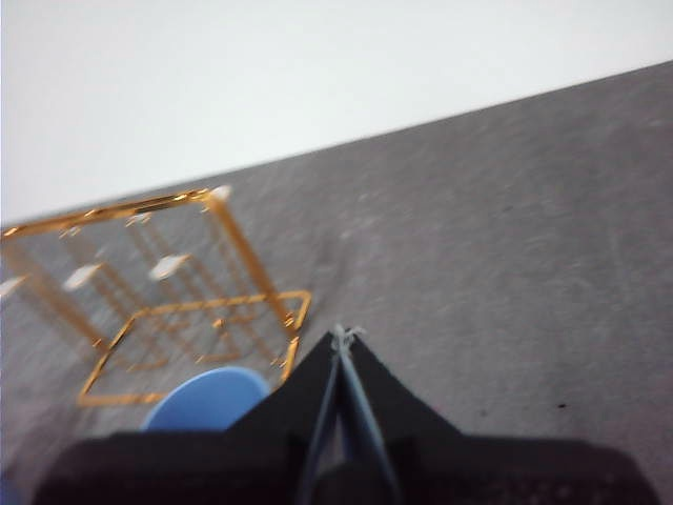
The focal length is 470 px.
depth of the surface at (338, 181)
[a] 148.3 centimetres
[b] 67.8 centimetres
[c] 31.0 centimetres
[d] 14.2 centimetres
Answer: b
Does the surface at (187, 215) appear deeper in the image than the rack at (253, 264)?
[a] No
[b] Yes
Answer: b
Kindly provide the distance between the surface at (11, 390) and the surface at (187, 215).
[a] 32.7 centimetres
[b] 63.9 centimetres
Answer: a
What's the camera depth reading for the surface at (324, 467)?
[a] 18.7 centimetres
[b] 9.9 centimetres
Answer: b
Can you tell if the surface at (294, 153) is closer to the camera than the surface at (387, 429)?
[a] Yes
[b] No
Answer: b
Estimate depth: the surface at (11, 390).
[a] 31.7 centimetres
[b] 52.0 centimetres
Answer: b
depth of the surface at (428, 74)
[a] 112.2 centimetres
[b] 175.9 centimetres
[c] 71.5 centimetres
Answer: c
